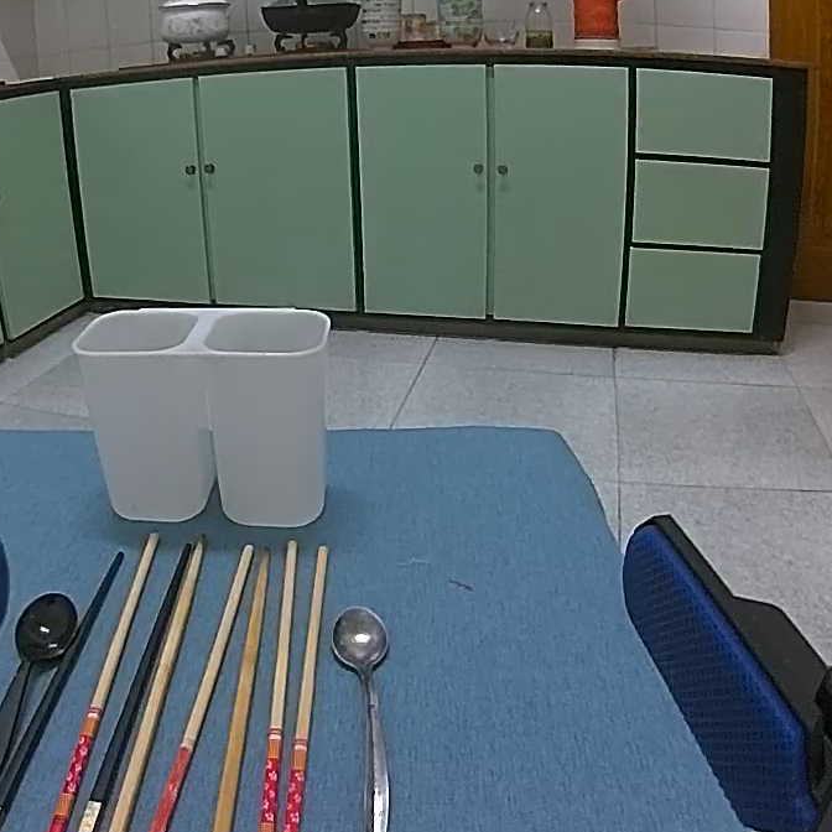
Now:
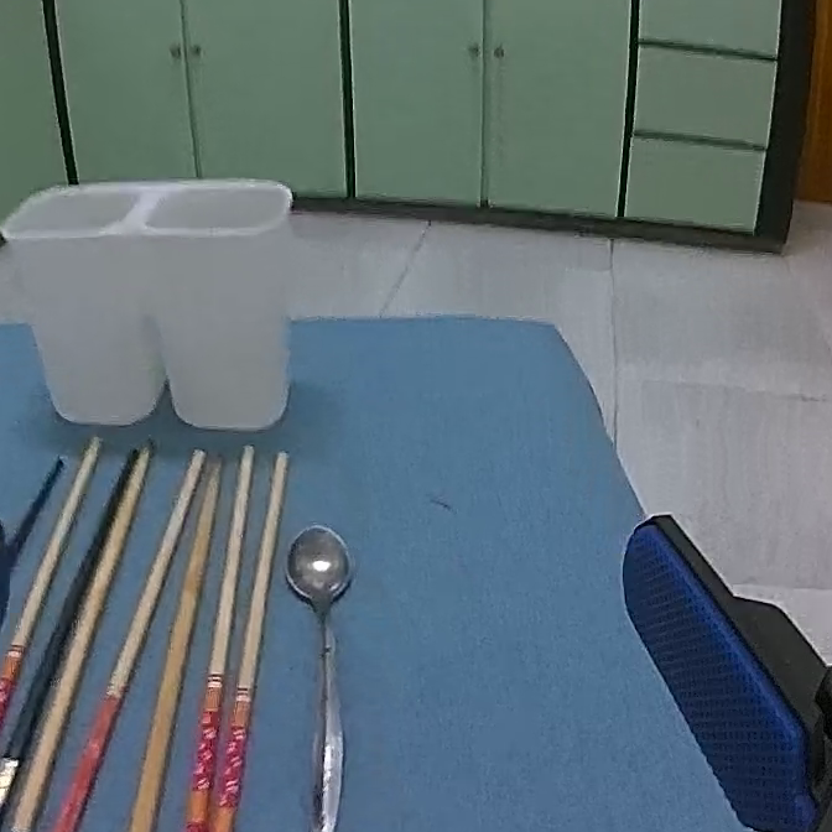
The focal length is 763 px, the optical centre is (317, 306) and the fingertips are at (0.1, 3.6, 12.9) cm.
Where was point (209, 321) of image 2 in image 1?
[257, 432]
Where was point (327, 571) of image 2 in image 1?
[368, 643]
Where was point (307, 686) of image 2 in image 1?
[354, 738]
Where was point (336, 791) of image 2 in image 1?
[384, 821]
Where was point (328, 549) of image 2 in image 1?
[367, 625]
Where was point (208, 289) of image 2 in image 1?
[260, 401]
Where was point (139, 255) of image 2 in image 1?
[194, 373]
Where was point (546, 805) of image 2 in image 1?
[562, 830]
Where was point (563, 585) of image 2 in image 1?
[574, 649]
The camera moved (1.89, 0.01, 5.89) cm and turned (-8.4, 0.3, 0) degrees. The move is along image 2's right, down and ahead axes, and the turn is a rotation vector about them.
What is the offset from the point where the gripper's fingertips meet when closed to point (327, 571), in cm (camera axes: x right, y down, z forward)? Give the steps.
Match in image 1: (368, 643)
Lens distortion: too large to triangulate
Estimated depth: about 31.7 cm
Right of the camera: about 0.4 cm
Down from the camera: about 11.5 cm
Offset = (right, down, depth) - fingertips = (0.4, 11.5, 31.7) - (0.1, 3.6, 12.9) = (0.3, 7.9, 18.8) cm
Between the fingers? no
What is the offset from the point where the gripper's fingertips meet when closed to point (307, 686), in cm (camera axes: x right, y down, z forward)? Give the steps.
Match in image 1: (354, 738)
Lens distortion: too large to triangulate
Estimated depth: about 26.8 cm
Right of the camera: about -0.4 cm
Down from the camera: about 14.6 cm
Offset = (right, down, depth) - fingertips = (-0.4, 14.6, 26.8) - (0.1, 3.6, 12.9) = (-0.5, 11.0, 13.9) cm
Between the fingers? no
